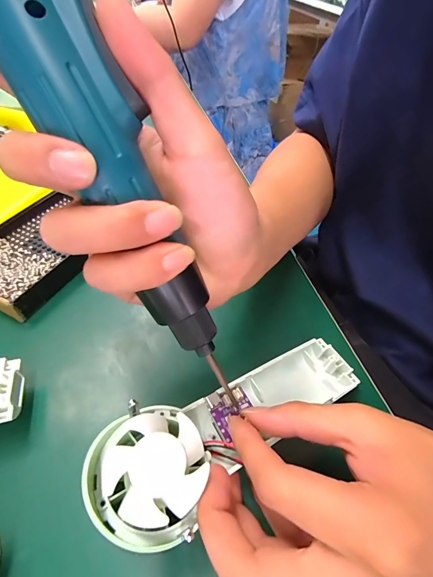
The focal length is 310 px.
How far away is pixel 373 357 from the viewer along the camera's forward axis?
0.316 meters

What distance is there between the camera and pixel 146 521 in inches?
5.25

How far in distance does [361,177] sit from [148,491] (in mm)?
289

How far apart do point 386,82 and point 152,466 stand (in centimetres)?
29.2

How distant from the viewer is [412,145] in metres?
0.241

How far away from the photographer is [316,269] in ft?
1.219

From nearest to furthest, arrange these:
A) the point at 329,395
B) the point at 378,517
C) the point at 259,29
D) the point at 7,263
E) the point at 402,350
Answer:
the point at 378,517 < the point at 329,395 < the point at 7,263 < the point at 402,350 < the point at 259,29

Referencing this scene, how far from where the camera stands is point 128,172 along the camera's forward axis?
12.4cm

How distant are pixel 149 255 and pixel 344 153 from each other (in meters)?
0.233

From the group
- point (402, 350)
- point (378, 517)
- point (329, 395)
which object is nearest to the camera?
point (378, 517)

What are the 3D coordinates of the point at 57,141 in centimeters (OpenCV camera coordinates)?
(-5.6, -5.2, 10.9)

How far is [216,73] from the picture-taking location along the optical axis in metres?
0.842

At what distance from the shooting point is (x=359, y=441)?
14.9 cm

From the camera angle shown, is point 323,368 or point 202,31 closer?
point 323,368

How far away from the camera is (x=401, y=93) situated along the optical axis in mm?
226

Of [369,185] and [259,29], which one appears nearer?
[369,185]

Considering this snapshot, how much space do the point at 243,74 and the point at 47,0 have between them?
0.886 metres

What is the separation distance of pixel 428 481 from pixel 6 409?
22.1cm

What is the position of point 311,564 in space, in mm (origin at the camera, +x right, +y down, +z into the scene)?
(36, 104, 118)

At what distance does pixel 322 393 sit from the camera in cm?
21.6

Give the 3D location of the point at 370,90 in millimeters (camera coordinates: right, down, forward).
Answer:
(117, -151, 235)

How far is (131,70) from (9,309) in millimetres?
204

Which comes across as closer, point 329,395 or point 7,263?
point 329,395
